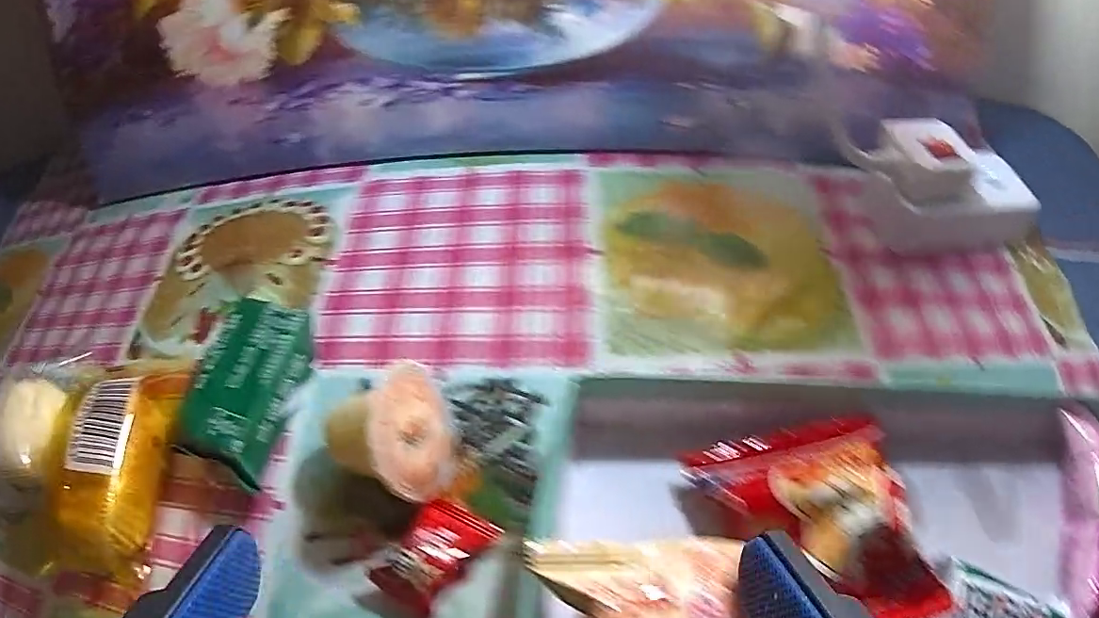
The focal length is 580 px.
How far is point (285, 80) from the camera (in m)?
0.289
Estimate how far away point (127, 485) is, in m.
0.196
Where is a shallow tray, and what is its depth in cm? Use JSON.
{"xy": [978, 463], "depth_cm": 17.4}
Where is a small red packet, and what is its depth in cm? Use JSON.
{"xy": [444, 540], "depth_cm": 18.8}
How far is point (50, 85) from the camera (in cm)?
39.1
